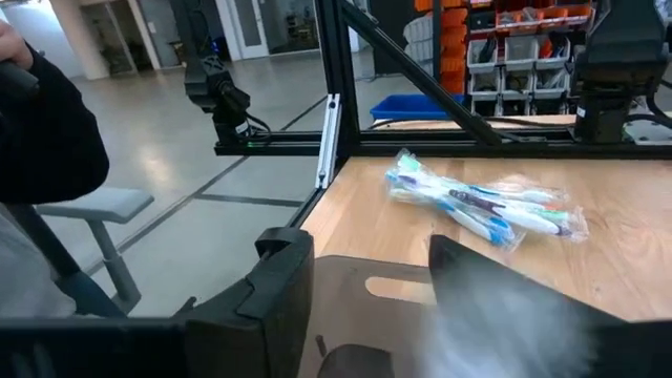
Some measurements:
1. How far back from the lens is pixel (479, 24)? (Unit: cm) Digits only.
201.0
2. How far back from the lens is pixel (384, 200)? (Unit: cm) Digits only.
43.7
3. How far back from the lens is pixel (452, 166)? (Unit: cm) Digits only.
48.9
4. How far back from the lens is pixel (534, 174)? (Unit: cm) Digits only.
43.6
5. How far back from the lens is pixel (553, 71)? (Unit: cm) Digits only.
175.9
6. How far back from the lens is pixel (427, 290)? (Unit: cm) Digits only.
21.6
